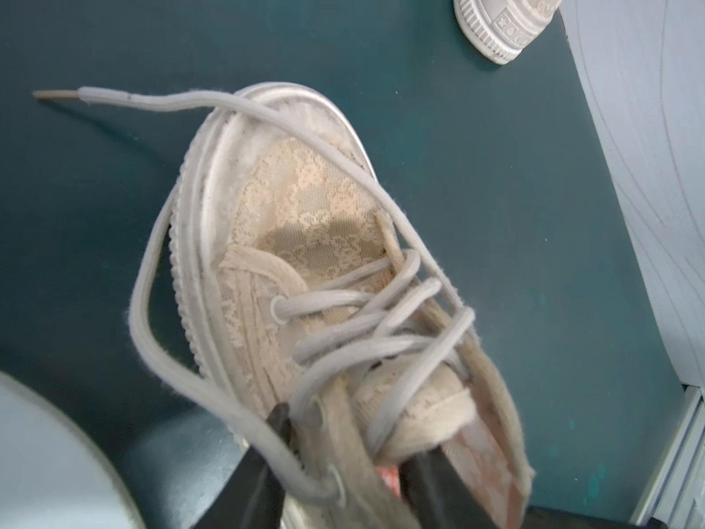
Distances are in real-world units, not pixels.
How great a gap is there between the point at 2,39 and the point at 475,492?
0.225m

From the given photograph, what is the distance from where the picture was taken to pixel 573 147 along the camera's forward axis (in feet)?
1.063

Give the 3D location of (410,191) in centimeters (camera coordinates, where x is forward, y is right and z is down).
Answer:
(20.1, 3.9, -4.7)

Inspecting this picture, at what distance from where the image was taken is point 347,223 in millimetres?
121

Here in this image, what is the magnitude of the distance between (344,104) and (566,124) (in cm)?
27.8

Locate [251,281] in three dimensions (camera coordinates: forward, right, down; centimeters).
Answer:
(9.6, -3.3, 0.5)

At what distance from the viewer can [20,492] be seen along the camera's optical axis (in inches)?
3.41

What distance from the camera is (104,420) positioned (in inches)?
4.38

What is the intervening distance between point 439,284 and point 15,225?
156 mm

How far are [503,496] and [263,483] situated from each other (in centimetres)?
7.3

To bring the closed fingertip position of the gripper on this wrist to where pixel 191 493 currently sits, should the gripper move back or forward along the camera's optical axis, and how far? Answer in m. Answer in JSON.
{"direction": "forward", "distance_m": 0.026}

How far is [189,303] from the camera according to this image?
98 mm

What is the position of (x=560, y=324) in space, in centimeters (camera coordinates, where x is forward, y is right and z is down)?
(26.9, 18.6, 5.0)

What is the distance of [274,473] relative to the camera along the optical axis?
7.2 cm

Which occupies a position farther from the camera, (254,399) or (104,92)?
(104,92)

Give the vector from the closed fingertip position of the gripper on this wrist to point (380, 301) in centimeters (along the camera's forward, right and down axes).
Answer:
(0.2, 1.1, -3.8)

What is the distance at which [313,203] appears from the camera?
4.62 inches

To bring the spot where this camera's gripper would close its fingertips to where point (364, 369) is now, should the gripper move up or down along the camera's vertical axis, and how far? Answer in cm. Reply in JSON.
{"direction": "up", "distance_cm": 2.2}

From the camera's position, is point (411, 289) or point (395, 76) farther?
point (395, 76)

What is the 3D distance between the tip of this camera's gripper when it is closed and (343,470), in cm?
2.9

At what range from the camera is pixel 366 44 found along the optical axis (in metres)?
0.198

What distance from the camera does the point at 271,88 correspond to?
4.33 inches

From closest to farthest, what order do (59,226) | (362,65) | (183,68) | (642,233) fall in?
(59,226)
(183,68)
(362,65)
(642,233)

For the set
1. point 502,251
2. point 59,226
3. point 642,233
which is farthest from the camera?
point 642,233

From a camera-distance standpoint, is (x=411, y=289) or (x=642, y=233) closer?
(x=411, y=289)

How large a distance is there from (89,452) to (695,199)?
1.847 ft

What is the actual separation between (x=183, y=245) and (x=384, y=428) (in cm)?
8.3
